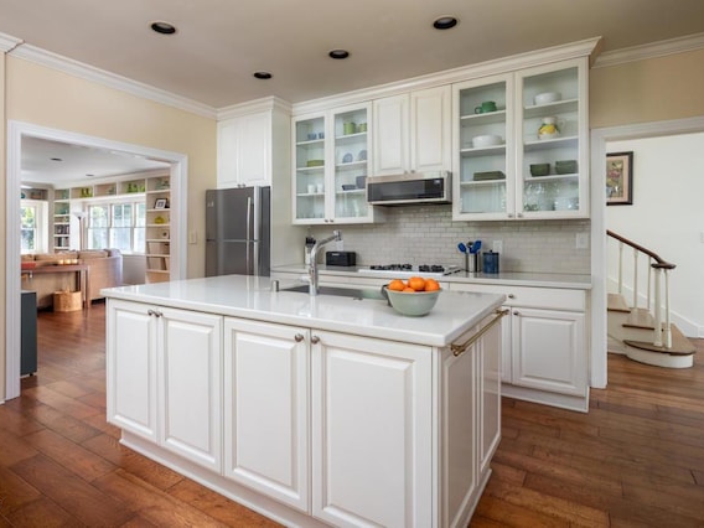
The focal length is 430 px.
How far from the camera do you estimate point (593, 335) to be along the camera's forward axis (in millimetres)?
3387

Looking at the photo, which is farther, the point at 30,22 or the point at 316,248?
the point at 30,22

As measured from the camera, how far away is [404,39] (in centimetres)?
298

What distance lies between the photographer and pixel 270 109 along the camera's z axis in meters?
4.21

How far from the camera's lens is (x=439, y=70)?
354cm

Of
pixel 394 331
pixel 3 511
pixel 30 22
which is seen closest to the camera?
pixel 394 331

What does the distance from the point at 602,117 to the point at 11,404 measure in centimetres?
479

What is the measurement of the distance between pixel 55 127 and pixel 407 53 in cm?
275

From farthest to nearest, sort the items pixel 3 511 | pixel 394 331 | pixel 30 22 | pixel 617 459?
pixel 30 22 > pixel 617 459 > pixel 3 511 > pixel 394 331

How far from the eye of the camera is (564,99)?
10.7 feet

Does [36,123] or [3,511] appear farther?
[36,123]

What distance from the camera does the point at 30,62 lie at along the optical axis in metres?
3.11

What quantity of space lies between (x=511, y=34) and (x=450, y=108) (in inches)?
30.6

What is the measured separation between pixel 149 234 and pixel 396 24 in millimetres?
6563

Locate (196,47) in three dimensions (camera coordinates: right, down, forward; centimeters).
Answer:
(-113, -157, 308)

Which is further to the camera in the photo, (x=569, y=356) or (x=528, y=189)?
(x=528, y=189)

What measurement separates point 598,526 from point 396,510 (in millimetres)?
955

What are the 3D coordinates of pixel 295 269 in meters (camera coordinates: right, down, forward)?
(-0.56, 0.06, 4.21)

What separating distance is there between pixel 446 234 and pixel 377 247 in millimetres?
739

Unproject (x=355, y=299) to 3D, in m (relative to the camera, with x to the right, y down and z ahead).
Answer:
(0.01, 0.16, 1.98)

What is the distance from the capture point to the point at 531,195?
3.44 meters

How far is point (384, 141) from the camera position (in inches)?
155

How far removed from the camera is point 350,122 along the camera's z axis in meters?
4.23
